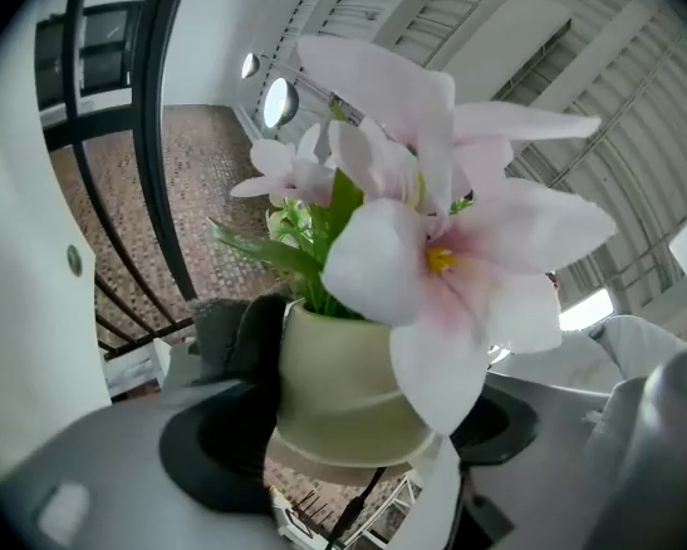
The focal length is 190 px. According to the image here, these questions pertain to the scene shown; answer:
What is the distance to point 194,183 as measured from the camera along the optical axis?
2.13 metres

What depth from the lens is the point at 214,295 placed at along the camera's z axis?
5.400 feet

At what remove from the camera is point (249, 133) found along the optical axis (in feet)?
10.93

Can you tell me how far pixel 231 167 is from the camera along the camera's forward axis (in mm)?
2621

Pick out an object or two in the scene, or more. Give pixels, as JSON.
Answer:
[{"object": "flower pot", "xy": [337, 382]}]

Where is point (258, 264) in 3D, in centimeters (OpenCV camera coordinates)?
(-94.9, -12.0, 203.5)

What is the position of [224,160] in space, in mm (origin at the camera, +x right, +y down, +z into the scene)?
(-1993, -1891, 2627)

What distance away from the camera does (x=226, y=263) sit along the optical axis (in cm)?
186.9

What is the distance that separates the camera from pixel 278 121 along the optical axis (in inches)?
60.40

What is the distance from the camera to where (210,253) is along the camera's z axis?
1830 millimetres

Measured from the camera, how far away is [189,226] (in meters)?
1.84
